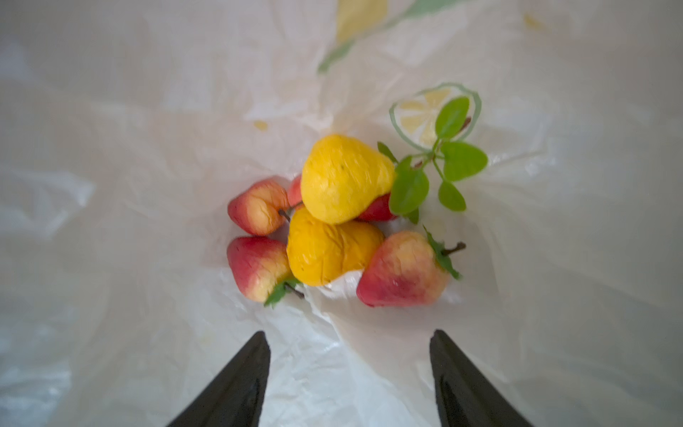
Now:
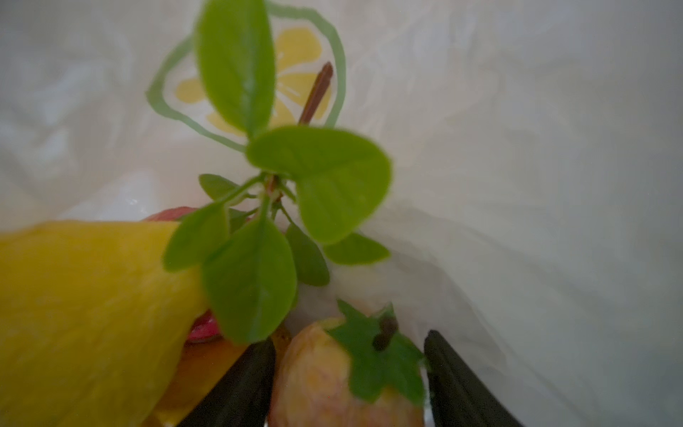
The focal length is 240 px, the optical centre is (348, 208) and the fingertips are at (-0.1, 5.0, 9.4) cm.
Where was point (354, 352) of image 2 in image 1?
[435, 250]
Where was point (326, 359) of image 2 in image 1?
[422, 246]
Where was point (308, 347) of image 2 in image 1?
[414, 238]
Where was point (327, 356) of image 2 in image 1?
[423, 245]
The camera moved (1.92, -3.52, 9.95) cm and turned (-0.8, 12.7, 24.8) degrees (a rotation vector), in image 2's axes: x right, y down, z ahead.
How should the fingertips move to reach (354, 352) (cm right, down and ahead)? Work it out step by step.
Same point in image 1: (435, 250)
Lens distortion: small
Without the rotation = (435, 250) rotated by (0.8, -12.7, -24.8) degrees = (388, 217)
Parallax in y = 217 − 352 = -135 px
Pixels from centre = 217 − 208 = 9 px
Depth = (focal length × move down − pixels from centre × move ahead) / parallax = (240 × (-3.52) − 9 × 9.95) / (-135) = (-844.8 − 89.55) / (-135) = -934.35 / (-135) = 6.9 cm
Right of the camera ≈ 0.2 cm
Down from the camera ≈ 3.9 cm
From the fingertips = (right, down, depth) − fingertips = (0.2, 3.9, 6.9) − (-0.1, 5.0, 9.4) = (0.3, -1.1, -2.5) cm
Between the fingers? no
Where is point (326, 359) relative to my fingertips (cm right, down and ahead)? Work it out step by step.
Same point in image 1: (422, 246)
Lens distortion: small
Without the rotation = (422, 246) rotated by (0.8, -12.7, -24.8) degrees = (376, 219)
Parallax in y = 219 − 359 = -140 px
Pixels from centre = 219 − 208 = 11 px
Depth = (focal length × move down − pixels from centre × move ahead) / parallax = (240 × (-3.52) − 11 × 9.95) / (-140) = (-844.8 − 109.45) / (-140) = -954.25 / (-140) = 6.8 cm
Right of the camera ≈ -0.6 cm
Down from the camera ≈ 4.0 cm
From the fingertips = (right, down, depth) − fingertips = (-0.6, 4.0, 6.8) − (-0.1, 5.0, 9.4) = (-0.5, -1.0, -2.6) cm
Between the fingers? no
